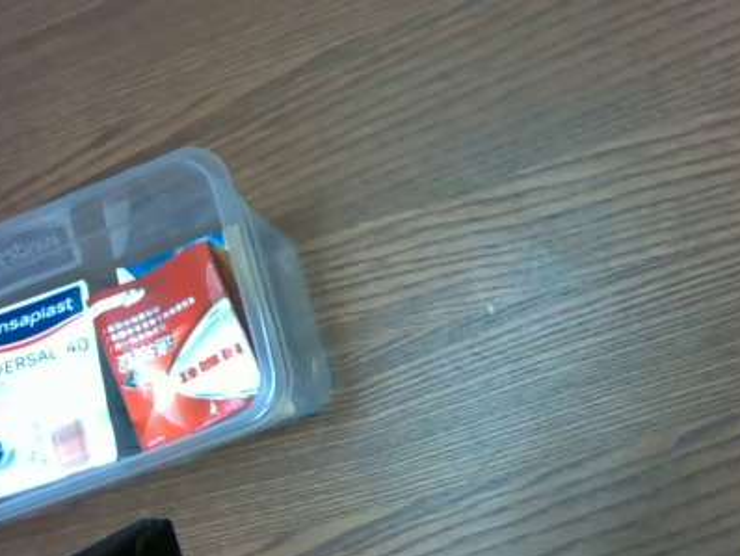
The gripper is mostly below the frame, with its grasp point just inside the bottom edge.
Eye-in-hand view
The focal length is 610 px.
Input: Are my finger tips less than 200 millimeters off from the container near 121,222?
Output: Nope.
